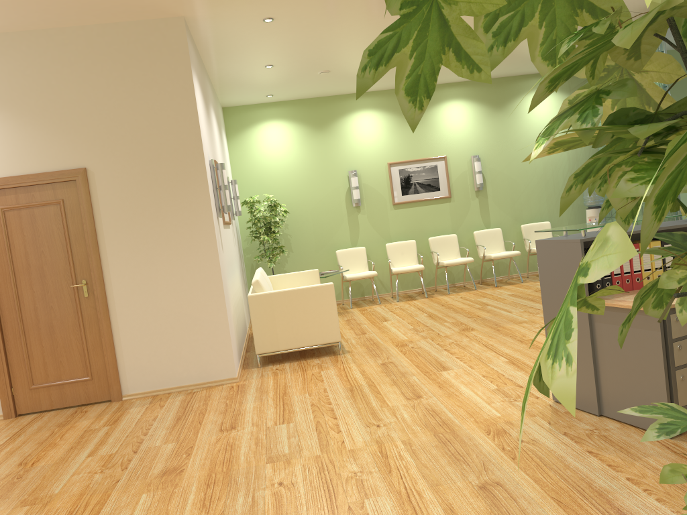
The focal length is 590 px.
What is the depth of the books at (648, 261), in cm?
375.5
